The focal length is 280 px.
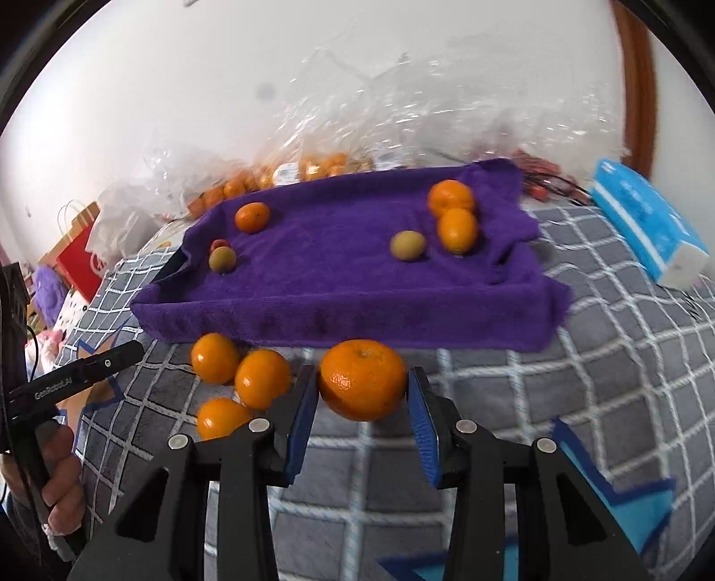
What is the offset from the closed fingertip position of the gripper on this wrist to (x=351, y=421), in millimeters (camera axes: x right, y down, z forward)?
(-7, 25, 6)

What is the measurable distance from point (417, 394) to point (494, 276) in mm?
120

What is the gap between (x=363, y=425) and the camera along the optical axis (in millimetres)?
133

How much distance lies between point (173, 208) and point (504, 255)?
49.0cm

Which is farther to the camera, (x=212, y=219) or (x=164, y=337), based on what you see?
(x=212, y=219)

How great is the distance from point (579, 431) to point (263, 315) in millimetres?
193

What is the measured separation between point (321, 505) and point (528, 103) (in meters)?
0.561

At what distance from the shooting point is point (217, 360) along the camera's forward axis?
0.498 feet

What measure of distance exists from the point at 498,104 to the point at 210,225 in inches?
14.72

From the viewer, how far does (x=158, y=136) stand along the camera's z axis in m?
0.418

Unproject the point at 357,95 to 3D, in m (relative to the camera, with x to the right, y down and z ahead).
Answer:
(-0.008, -0.311, 0.324)

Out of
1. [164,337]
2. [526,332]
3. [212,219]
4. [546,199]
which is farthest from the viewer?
[212,219]

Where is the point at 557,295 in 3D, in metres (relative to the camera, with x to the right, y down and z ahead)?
(0.138, -0.007, 0.160)

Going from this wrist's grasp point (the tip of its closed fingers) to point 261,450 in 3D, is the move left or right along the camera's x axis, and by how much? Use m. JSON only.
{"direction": "left", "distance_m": 0.030}

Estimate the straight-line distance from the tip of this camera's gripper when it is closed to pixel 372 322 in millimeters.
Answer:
37

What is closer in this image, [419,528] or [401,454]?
[419,528]

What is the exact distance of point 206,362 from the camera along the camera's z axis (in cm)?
15.0

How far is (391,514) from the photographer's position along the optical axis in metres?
0.096

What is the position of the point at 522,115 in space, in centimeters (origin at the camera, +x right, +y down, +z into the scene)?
(25.6, -30.4, 30.7)

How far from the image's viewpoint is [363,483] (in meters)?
0.109

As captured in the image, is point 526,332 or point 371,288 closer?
point 526,332

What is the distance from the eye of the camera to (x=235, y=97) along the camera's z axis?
36.6 cm

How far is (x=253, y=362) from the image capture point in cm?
14.2

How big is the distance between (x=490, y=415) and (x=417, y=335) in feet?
0.202

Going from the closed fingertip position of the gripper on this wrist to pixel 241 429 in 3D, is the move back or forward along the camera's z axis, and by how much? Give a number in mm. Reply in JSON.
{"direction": "back", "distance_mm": 59}

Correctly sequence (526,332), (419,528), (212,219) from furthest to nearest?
(212,219) → (526,332) → (419,528)

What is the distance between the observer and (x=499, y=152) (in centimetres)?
27.5
